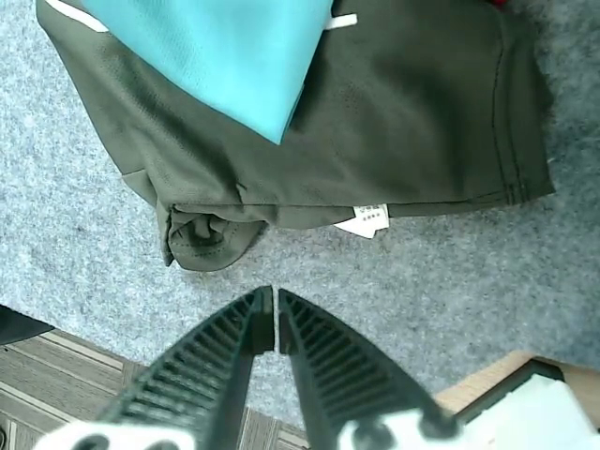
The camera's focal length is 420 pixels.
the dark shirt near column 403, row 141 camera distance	17 centimetres
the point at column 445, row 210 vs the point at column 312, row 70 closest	the point at column 312, row 70
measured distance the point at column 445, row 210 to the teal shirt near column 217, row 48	12 centimetres
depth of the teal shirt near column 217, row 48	15 centimetres
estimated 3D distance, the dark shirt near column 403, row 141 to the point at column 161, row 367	13 centimetres
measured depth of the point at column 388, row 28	14 centimetres
